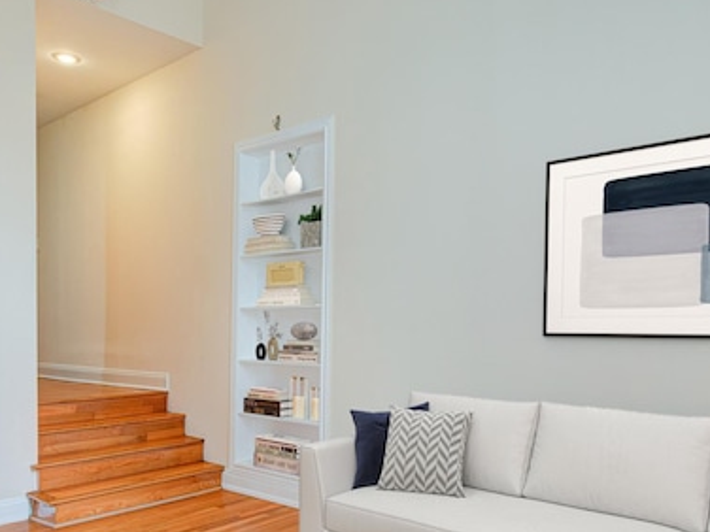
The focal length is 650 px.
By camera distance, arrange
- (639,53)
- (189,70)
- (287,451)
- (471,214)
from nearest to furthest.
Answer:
1. (639,53)
2. (471,214)
3. (287,451)
4. (189,70)

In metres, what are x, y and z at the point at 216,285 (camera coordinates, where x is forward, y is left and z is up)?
(4.88, 0.99, -0.16)

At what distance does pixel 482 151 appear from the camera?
3.42 m

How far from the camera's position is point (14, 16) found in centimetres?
424

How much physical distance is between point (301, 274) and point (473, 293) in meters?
1.40

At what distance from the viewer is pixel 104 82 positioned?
19.2 feet

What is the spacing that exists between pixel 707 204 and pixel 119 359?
4816mm

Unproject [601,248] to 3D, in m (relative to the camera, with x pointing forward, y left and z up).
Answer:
(2.92, -1.13, 0.08)

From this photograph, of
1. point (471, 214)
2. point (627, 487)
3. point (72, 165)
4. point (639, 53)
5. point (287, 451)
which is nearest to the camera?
point (627, 487)

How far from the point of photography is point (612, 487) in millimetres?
2426

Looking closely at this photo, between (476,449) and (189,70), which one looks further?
(189,70)

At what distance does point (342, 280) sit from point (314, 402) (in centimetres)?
86

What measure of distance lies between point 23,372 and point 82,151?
2.94 meters

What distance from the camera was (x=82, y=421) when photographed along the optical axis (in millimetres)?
4633

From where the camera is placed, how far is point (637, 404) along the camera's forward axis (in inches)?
108

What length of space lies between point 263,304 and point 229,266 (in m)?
0.45

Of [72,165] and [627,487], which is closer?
[627,487]

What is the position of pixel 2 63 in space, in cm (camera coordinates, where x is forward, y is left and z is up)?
(416, 203, 116)

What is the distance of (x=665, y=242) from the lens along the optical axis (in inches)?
107

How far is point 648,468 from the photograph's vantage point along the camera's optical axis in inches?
92.8

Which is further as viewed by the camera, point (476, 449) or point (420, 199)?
point (420, 199)

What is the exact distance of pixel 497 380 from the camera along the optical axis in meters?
3.25

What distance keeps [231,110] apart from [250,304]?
1407 mm
